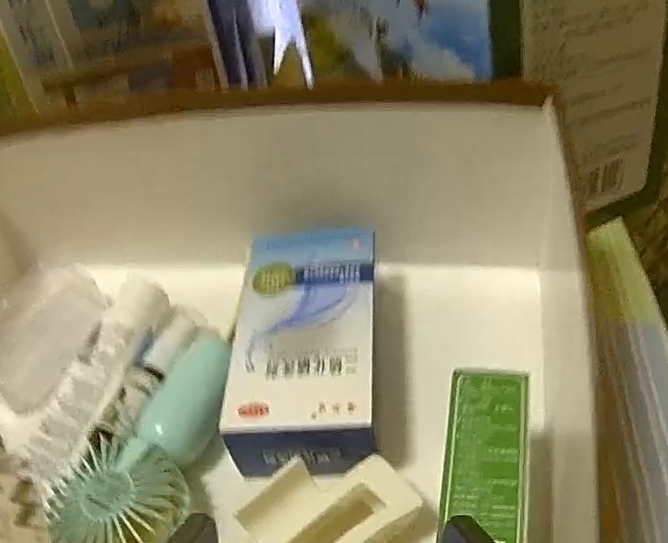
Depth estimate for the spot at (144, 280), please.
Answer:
About 36.8 cm
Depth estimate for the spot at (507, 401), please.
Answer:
About 24.5 cm
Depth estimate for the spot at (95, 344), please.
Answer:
About 34.8 cm
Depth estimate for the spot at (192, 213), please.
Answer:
About 37.7 cm
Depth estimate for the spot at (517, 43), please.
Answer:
About 28.6 cm
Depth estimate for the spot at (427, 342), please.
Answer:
About 34.3 cm
